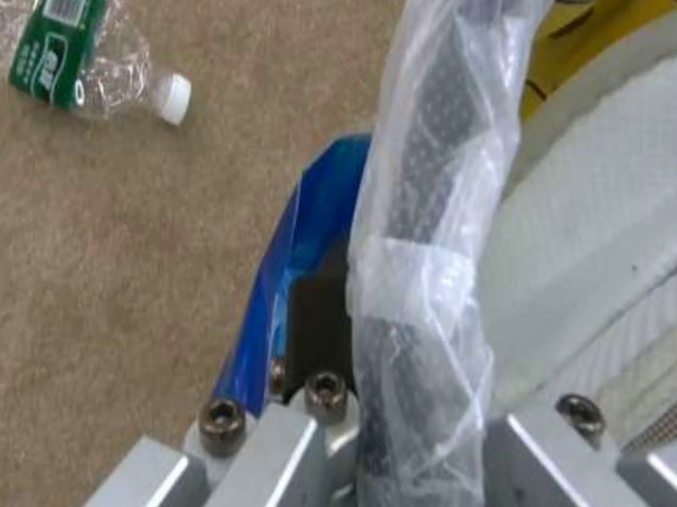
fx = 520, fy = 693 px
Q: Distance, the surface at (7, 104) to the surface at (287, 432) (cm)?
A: It comes to 43.6 cm.
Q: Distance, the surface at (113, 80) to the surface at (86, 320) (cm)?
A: It comes to 14.3 cm.
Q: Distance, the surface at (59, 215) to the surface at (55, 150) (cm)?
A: It comes to 4.4 cm.
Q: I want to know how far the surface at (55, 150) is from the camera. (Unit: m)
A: 0.411 m, roughly.
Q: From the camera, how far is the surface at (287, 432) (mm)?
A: About 84 mm from the camera.
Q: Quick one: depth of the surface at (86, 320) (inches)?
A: 14.9 in from the camera.
